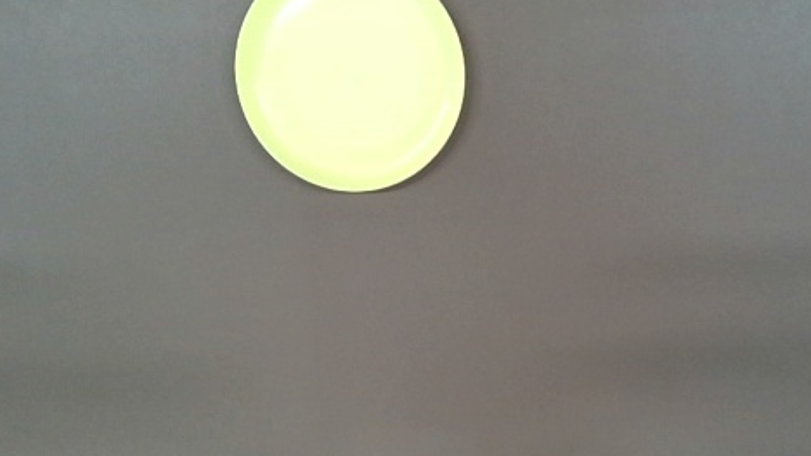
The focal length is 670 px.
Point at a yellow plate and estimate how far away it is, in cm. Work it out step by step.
Position in the image: (349, 52)
Opposite edges: (236, 71), (463, 71)
Size in pixels = 463 − 236 = 227 px
True size ≈ 18.5 cm
Distance from the camera = focal length × true size / size in pixels = 670 × 18.5 / 227 = 54.6 cm
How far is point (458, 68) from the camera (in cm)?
54.7
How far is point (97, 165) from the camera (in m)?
0.576
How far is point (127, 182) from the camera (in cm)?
58.0
